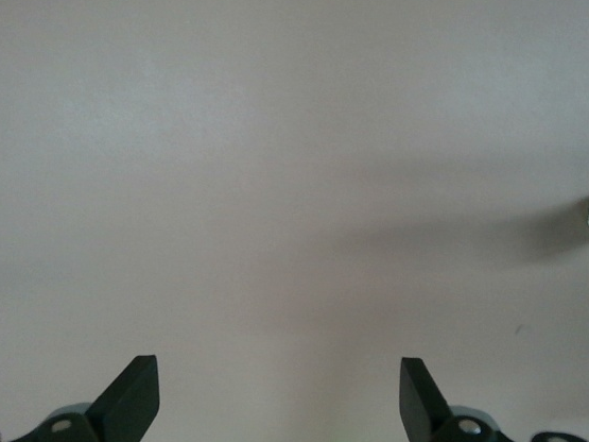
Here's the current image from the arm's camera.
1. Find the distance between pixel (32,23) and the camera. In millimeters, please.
555 mm
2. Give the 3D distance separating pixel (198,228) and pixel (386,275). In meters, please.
0.294 m
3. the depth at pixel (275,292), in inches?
25.0 in
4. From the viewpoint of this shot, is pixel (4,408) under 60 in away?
yes
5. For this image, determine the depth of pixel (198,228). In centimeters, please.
61.3 cm
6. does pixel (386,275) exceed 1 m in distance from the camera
no
